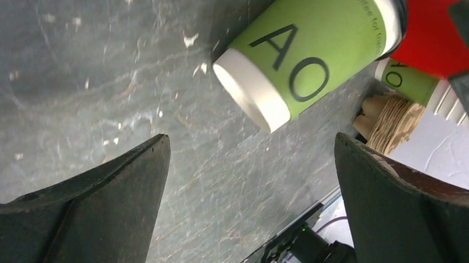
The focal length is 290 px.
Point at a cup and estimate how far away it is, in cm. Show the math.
Position in the image: (332, 24)
Edge pixels: (277, 0), (352, 75)
Size in the image = √((352 − 277)² + (75 − 0)²) = 106 px
Physical size ≈ 6.8 cm
Depth = focal length × physical size / size in the image = 290 × 6.8 / 106 = 18.6 cm
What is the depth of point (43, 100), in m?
0.136
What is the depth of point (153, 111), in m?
0.187
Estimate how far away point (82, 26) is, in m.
0.134
